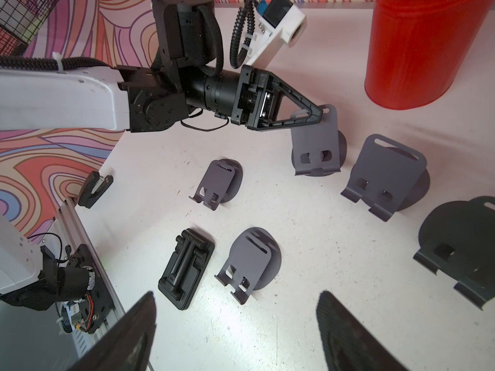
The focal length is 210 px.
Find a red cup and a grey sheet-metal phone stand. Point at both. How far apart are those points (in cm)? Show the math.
Red cup: at (423, 32), depth ≈ 21.3 cm
Grey sheet-metal phone stand: at (389, 178), depth ≈ 23.1 cm
Gap in the image plane ≈ 14.0 cm
Depth gap = 23.1 − 21.3 = 1.8 cm
Total distance = √(gap in the image plane² + depth gap²) = √(14.0² + 1.8²) = 14.1 cm
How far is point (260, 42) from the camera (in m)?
0.27
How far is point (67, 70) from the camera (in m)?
0.23
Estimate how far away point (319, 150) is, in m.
0.28
